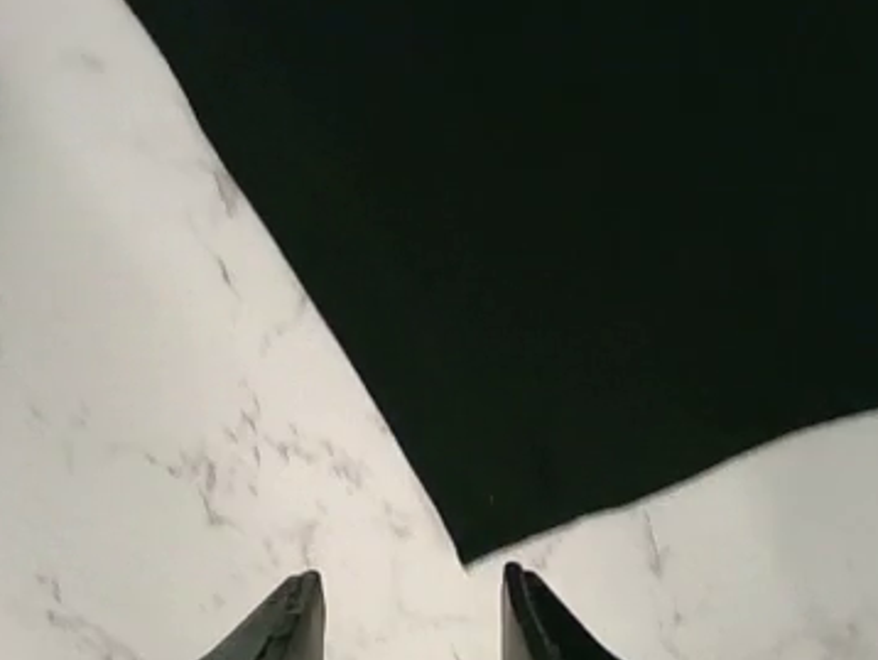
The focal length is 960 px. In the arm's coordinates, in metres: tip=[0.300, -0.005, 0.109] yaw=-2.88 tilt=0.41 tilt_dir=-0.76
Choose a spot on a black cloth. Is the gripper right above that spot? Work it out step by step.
Black cloth: at (646, 177)
Where the gripper would land: (502, 343)
Gap right in the image ≈ 0.030 m
Gap up in the image ≈ 0.042 m
Image right, in the arm's axes = (cos(yaw), sin(yaw)) = (cos(-2.88), sin(-2.88)) = (-0.966, -0.259)
Image up, in the arm's axes = (-sin(yaw), cos(yaw)) = (0.259, -0.966)
Move = gap right * image right + gap up * image up = 0.030 * (-0.966, -0.259) + 0.042 * (0.259, -0.966) = (-0.018, -0.048) m
Target = tip + move = (0.300, -0.005) + (-0.018, -0.048) = (0.282, -0.053) m
Distance to move = sqrt((-0.018)^2 + (-0.048)^2) = 0.051 m
Lined up (within 0.02 m)? 0.051 >= 0.02, so no
